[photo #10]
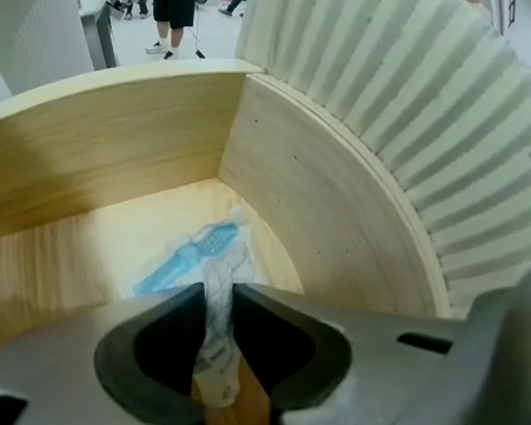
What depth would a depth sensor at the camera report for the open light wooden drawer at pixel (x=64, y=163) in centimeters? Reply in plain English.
Maybe 6.1 cm.

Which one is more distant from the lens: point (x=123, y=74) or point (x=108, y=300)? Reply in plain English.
Point (x=108, y=300) sits farther back.

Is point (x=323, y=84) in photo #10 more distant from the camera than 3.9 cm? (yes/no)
Yes

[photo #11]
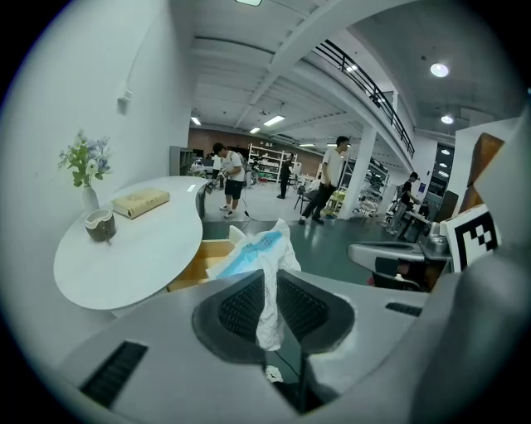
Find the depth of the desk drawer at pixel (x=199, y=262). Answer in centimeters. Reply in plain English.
The depth is 51.0 cm.

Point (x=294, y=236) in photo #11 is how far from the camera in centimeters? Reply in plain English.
Looks like 182.1 cm.

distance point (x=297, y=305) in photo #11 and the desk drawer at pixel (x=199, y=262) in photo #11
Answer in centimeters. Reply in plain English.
58.0 cm

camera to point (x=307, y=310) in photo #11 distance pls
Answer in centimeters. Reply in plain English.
It's about 6.3 cm away.

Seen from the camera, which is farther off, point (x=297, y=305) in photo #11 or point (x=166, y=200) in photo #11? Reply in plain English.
The farther one is point (x=166, y=200) in photo #11.

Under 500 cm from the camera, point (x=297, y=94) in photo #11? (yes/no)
Yes

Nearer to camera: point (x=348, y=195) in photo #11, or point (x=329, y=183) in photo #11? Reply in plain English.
That would be point (x=329, y=183) in photo #11.

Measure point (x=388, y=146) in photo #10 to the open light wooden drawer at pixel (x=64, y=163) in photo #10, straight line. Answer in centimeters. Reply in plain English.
About 15.9 cm, straight-line.

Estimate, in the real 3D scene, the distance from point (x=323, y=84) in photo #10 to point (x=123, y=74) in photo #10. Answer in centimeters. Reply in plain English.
Approximately 8.9 cm.

